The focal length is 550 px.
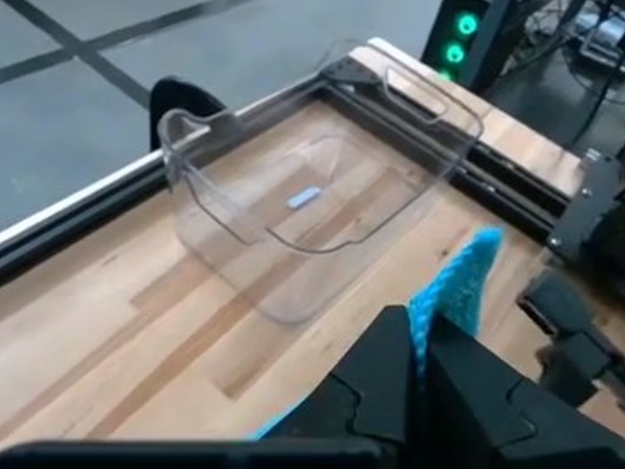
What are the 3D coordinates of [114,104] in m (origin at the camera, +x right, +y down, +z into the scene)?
(-0.623, -0.413, 1.823)

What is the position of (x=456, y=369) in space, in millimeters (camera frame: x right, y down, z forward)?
(20, 19, 74)

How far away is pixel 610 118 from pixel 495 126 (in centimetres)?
179.1

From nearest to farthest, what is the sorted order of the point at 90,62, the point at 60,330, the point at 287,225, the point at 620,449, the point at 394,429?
the point at 620,449
the point at 394,429
the point at 60,330
the point at 287,225
the point at 90,62

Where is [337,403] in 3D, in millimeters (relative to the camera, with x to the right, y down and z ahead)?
(3, 20, 66)

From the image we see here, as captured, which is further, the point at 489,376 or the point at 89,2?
the point at 89,2

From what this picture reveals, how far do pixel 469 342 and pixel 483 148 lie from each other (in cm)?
55.5

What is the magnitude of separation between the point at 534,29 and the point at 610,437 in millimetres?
2577

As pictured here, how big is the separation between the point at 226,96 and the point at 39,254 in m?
1.601

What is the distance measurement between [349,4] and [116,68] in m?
1.162

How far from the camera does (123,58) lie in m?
1.983

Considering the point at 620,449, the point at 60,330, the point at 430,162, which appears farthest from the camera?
the point at 430,162

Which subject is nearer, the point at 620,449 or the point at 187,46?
the point at 620,449

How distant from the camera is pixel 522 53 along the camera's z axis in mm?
2141

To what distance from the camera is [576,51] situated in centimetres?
217.3

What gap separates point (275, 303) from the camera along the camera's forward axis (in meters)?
0.445

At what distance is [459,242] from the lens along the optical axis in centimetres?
52.5

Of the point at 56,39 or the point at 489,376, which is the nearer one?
the point at 489,376

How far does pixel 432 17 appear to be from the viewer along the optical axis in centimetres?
264.6

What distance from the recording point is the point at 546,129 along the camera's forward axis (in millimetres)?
1973

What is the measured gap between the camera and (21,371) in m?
0.377

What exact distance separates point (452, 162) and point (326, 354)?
0.874 feet

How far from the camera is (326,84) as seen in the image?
62.4 centimetres
